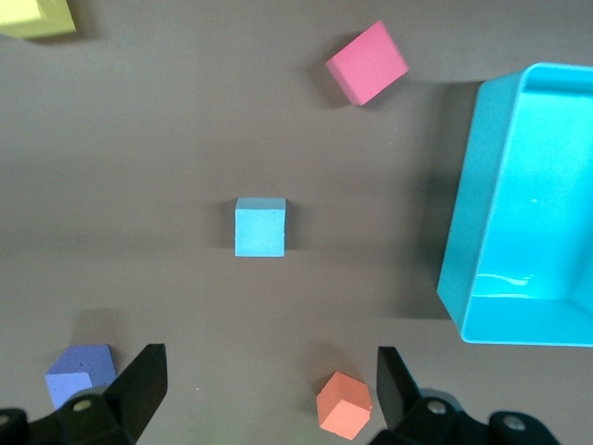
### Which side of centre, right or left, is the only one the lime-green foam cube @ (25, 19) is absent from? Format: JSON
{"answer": "right"}

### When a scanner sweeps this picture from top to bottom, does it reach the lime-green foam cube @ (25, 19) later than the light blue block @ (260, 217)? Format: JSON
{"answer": "no"}

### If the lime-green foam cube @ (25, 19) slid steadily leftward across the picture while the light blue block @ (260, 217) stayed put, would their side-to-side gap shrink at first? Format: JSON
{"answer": "no"}

